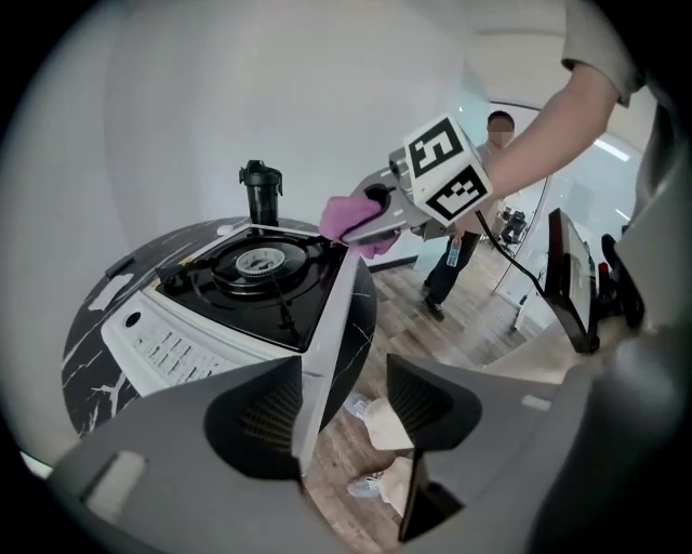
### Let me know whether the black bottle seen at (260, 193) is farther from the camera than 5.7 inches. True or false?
True.

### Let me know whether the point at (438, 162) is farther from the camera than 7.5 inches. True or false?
False.

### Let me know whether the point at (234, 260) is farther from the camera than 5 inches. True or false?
True.

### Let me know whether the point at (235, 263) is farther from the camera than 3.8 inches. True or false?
True.

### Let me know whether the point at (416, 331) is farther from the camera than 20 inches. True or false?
True.

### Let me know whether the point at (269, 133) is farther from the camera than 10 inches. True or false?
True.

